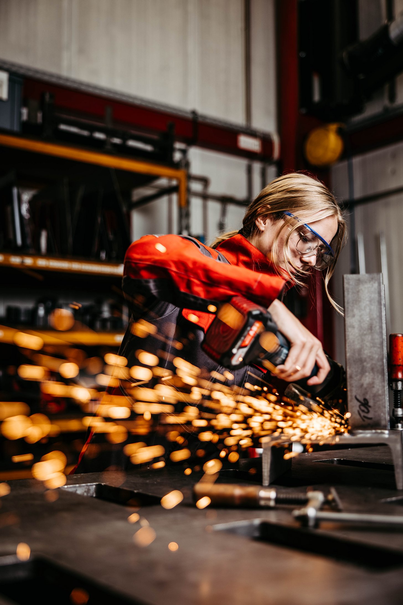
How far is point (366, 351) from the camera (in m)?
1.061
